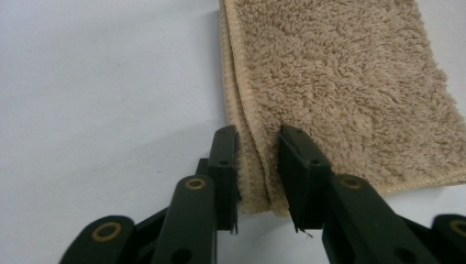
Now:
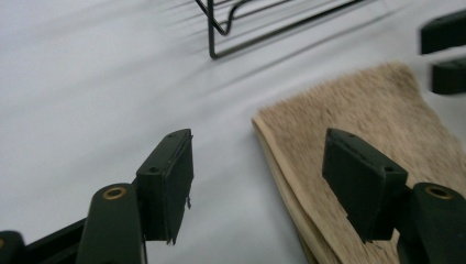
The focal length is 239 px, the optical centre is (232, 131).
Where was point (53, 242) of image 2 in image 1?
on the gripper
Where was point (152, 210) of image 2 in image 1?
on the gripper
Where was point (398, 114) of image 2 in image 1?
moved
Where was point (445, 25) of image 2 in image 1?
moved
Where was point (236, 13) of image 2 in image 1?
out of view
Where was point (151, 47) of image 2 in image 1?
out of view
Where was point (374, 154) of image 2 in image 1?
on the gripper
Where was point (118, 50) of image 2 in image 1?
out of view
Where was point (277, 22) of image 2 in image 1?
out of view
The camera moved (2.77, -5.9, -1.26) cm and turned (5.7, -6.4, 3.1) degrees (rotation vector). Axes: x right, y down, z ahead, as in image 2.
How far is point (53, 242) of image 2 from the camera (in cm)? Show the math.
Match in image 1: it moves with the camera, so can't triangulate
Depth by eye ≈ 6.0 cm
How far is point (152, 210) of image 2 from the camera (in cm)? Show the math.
Match in image 1: it moves with the camera, so can't triangulate
Depth by eye ≈ 6.8 cm
